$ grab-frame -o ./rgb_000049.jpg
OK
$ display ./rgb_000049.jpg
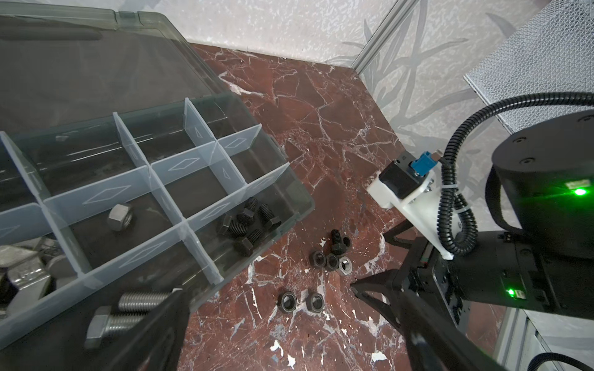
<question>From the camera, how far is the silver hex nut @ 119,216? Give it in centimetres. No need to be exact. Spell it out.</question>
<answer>Twenty centimetres</answer>
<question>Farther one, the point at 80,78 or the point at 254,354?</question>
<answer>The point at 80,78</answer>
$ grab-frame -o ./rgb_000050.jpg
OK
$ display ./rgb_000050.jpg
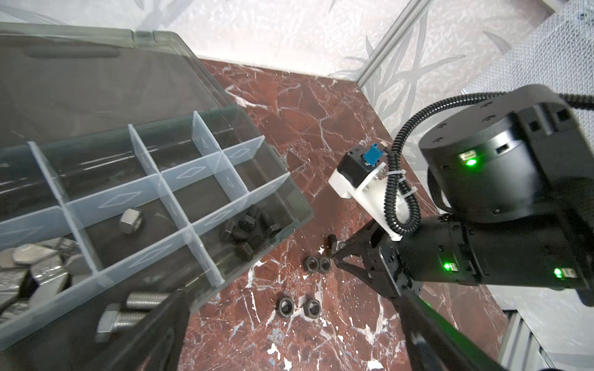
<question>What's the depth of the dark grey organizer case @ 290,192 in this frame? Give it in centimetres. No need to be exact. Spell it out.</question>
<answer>Thirty-two centimetres</answer>
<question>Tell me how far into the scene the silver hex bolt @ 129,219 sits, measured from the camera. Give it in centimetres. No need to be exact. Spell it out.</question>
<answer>Twenty-one centimetres</answer>
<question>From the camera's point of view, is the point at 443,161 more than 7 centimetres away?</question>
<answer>Yes</answer>
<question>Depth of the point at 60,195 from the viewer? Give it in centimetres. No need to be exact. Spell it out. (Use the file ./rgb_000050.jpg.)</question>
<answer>Seventeen centimetres</answer>
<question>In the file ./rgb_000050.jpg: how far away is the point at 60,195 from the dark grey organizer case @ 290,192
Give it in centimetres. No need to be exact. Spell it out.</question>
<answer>Twenty-four centimetres</answer>
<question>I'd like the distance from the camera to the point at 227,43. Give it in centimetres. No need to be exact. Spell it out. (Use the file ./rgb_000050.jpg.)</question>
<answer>Forty-four centimetres</answer>
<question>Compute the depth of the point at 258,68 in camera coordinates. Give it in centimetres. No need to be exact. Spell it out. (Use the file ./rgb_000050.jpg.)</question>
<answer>Forty-seven centimetres</answer>
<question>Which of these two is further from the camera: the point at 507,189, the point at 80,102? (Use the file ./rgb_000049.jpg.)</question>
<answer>The point at 80,102</answer>
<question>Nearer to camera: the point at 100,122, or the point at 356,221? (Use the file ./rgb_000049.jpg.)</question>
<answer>The point at 100,122</answer>
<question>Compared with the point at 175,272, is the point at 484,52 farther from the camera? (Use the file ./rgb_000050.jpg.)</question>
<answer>Yes</answer>
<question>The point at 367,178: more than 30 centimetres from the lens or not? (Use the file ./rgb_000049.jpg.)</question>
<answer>Yes</answer>
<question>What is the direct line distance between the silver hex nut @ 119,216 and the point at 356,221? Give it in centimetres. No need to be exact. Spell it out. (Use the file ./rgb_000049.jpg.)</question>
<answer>Thirty-three centimetres</answer>
